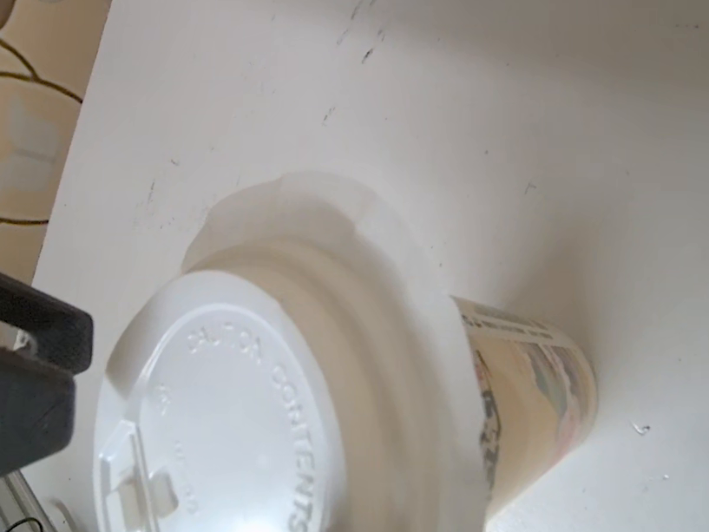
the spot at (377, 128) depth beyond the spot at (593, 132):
6.6 centimeters
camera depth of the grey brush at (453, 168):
not in this picture
